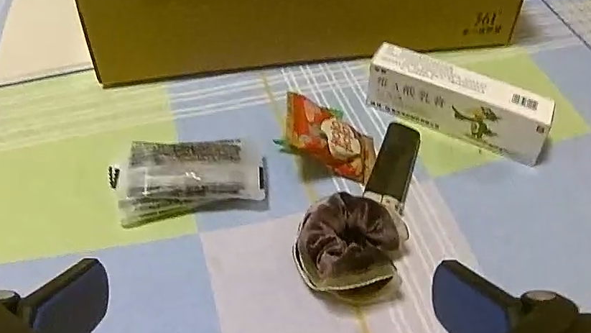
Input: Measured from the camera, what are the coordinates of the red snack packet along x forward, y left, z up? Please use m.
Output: (0.315, -0.034, -0.003)
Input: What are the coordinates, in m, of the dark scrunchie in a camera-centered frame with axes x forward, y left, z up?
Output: (0.259, -0.037, -0.055)
